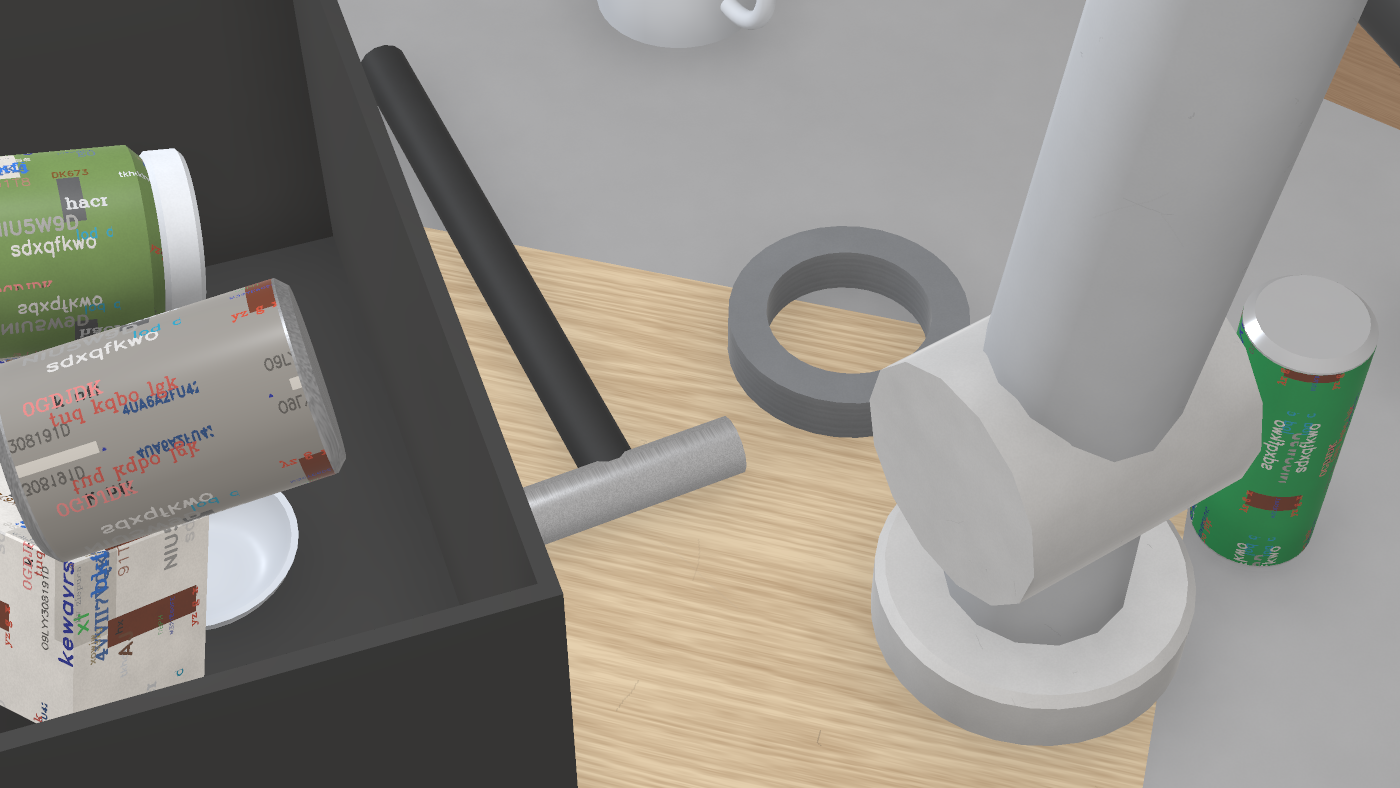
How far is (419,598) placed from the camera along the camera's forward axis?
95.7 centimetres

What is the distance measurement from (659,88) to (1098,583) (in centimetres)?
41.5

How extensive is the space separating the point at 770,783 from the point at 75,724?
32.5cm

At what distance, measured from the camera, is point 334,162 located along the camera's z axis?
0.993m

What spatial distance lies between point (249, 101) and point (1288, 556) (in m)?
0.501

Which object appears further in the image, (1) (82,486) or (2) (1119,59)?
(1) (82,486)

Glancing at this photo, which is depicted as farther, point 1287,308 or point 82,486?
point 1287,308

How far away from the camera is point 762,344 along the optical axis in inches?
40.32

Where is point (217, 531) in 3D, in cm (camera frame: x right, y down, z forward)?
(-20.9, 5.9, 97.5)

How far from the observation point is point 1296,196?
1.123 meters

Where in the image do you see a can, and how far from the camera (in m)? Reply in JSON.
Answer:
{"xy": [1302, 416], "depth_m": 0.893}

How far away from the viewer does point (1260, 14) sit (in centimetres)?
62.3

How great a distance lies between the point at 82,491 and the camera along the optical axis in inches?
30.46

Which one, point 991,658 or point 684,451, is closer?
point 991,658

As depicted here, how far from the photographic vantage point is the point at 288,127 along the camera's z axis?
3.409 ft

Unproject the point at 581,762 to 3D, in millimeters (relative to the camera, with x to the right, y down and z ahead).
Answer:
(-48, 148, 908)

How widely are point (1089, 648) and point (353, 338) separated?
374 millimetres

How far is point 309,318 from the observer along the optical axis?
1.063 metres
